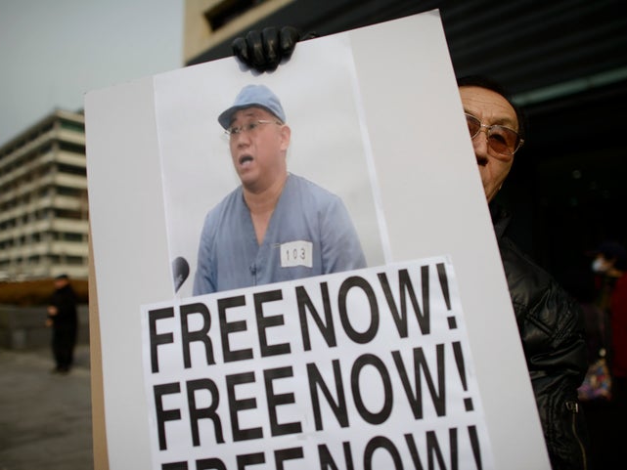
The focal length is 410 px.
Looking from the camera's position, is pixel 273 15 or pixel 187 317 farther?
pixel 273 15

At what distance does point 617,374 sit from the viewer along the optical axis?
349 centimetres

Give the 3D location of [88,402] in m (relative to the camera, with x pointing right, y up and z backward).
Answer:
(-2.91, -2.16, -5.20)

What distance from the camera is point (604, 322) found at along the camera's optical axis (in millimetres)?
3423

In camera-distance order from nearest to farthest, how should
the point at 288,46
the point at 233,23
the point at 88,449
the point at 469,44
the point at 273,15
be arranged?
the point at 288,46 < the point at 88,449 < the point at 469,44 < the point at 273,15 < the point at 233,23

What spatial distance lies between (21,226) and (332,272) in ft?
249

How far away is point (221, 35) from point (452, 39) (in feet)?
16.8

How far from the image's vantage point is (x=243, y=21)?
8199 millimetres

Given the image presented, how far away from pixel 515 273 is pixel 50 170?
225 feet

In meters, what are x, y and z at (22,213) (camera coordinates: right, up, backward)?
(-45.18, 3.32, -62.03)

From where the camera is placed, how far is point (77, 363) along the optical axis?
790 cm

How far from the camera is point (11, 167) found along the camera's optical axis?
212 ft

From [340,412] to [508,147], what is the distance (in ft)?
3.07

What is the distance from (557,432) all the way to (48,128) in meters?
71.5

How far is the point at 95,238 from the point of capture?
1.02 m

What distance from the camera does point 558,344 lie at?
1.08 metres

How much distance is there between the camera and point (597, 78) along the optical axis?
5.08 metres

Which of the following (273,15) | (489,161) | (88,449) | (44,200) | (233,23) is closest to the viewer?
(489,161)

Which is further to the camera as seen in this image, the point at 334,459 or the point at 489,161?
the point at 489,161

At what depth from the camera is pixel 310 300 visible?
92cm

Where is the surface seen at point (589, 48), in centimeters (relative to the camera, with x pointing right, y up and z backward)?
(315, 214, -472)

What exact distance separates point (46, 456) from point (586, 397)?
449 centimetres

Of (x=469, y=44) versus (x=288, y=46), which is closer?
(x=288, y=46)
